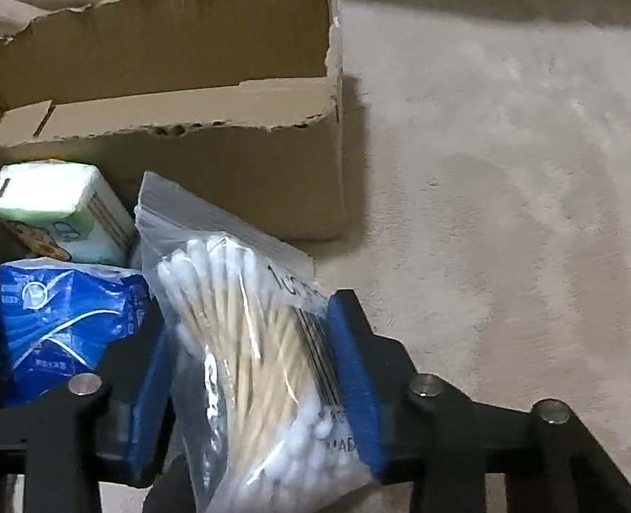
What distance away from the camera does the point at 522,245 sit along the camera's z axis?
168 mm

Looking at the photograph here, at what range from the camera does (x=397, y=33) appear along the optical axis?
10.40 inches

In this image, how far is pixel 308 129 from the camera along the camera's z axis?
0.426 ft

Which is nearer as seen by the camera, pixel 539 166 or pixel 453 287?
pixel 453 287

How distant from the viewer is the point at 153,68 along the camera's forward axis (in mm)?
236

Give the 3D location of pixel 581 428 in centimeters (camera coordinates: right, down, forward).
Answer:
(5.2, 3.5, 7.0)

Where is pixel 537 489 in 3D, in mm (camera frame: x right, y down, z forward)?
(39, 42, 62)

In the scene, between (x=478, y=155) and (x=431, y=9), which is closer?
(x=478, y=155)

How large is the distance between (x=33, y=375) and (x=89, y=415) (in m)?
0.081

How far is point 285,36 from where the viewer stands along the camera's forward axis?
219 mm

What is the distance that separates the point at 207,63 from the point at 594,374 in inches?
9.78

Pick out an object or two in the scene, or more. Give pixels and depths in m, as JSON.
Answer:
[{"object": "green tissue pack", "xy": [61, 212], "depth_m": 0.127}, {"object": "open cardboard box", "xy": [262, 162], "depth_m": 0.142}, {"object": "blue packet", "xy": [68, 319], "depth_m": 0.131}]

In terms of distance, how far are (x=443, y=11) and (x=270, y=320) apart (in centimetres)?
27.2

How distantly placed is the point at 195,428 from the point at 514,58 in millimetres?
264

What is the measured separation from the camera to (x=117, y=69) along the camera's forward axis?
23.6cm

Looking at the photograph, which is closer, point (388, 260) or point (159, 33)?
point (388, 260)

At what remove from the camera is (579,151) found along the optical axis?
191mm

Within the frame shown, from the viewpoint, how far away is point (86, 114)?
249mm
